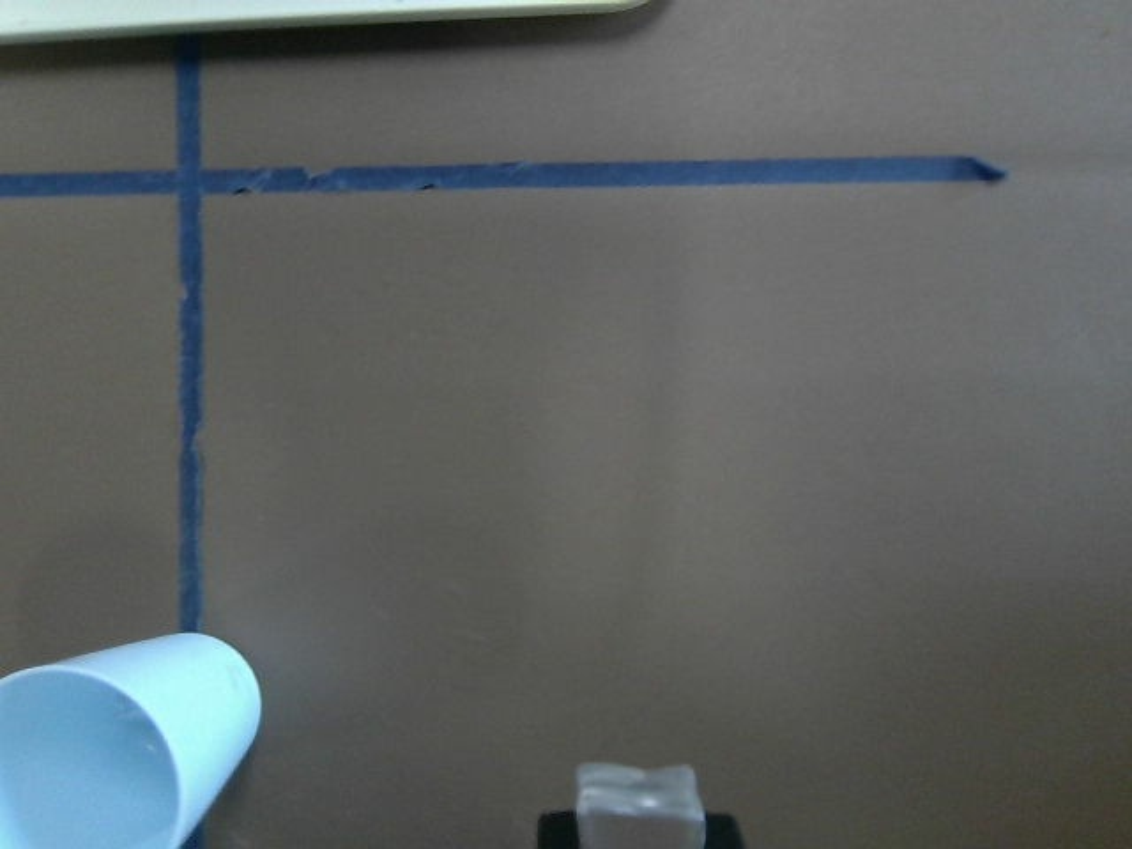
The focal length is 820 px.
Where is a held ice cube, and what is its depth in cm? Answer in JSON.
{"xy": [637, 805], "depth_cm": 15.8}
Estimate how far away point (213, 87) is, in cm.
32.9
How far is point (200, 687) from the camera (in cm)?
28.3
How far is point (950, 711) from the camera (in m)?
0.317
